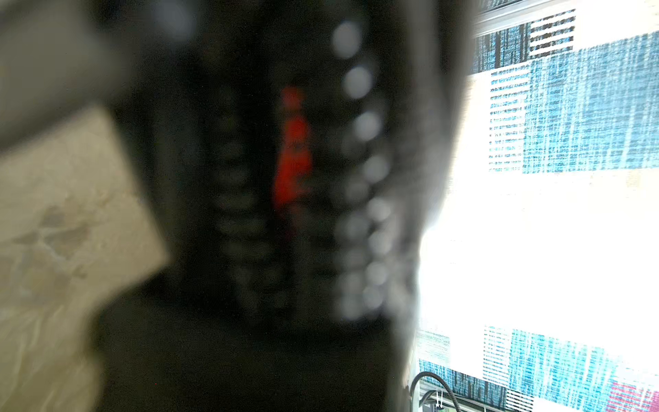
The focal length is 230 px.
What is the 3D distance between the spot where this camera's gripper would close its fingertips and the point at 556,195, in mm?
629

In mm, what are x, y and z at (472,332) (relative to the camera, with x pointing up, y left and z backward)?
(-356, -444, -662)

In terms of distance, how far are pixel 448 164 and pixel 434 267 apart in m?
0.689

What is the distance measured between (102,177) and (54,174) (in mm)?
11

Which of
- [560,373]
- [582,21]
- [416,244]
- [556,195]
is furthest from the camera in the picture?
[560,373]

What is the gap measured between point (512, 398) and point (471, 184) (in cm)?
61.0

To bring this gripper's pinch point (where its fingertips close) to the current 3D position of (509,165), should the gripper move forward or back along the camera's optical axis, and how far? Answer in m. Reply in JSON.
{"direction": "forward", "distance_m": 0.407}

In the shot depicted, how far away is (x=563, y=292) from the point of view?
527mm

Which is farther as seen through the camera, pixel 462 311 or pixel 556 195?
pixel 462 311

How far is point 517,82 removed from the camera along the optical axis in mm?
454

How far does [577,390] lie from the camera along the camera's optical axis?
0.573m

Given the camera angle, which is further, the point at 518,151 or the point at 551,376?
the point at 551,376

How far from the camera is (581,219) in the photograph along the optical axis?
471 mm

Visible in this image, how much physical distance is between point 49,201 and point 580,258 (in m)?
0.775

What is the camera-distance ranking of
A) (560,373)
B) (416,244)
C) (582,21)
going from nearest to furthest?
(416,244)
(582,21)
(560,373)

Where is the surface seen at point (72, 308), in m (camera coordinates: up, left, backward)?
(-0.031, 0.074, -0.069)

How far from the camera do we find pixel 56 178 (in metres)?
0.067

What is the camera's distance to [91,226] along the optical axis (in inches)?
2.88

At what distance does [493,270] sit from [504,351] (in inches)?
9.46

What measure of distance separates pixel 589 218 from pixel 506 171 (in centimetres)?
16.8

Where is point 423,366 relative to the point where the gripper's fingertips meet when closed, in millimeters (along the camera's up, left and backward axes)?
(-480, -357, -689)

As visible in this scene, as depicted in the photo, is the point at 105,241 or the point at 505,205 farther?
the point at 505,205

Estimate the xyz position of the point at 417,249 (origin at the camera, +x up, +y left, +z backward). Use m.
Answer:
(-0.013, -0.027, -0.064)

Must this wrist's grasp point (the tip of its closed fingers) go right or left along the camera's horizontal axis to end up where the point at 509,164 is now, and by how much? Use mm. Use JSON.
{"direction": "right", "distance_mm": 416}

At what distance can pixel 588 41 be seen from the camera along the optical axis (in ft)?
1.298

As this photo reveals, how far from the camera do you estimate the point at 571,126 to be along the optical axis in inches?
17.17

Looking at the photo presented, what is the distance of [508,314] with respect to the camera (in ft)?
1.962
